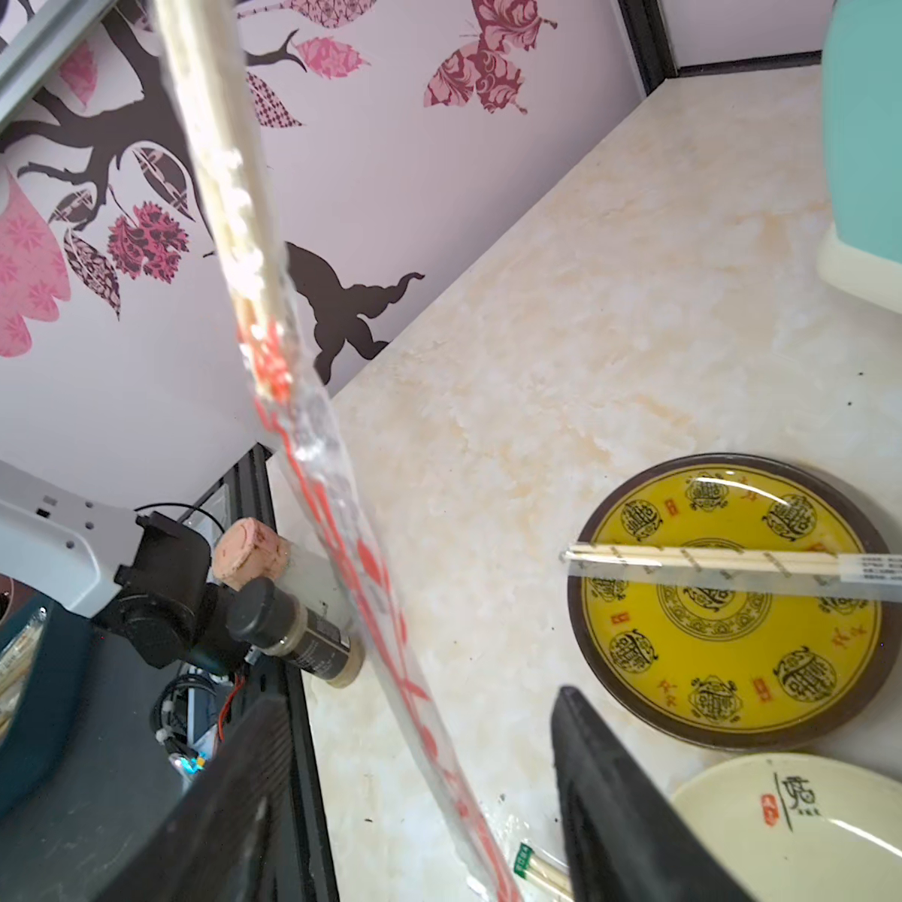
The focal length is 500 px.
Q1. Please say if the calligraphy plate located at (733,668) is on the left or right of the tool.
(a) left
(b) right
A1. b

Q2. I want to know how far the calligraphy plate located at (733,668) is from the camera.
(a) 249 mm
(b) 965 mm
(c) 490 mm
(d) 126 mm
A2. a

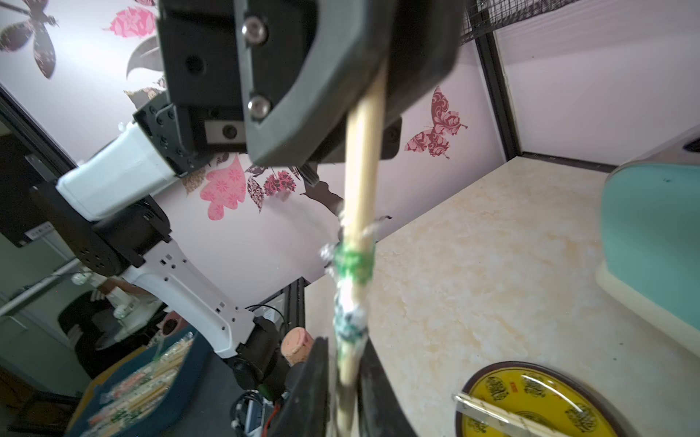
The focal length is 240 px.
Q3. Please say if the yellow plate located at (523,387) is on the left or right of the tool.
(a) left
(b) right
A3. b

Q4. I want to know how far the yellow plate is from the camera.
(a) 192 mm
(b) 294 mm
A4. b

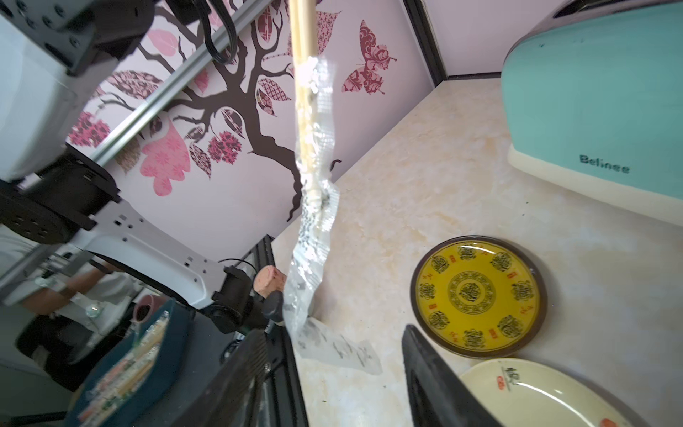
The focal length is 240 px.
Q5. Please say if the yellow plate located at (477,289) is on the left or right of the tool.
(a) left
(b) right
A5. b

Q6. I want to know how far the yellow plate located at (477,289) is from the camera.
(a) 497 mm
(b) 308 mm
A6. b

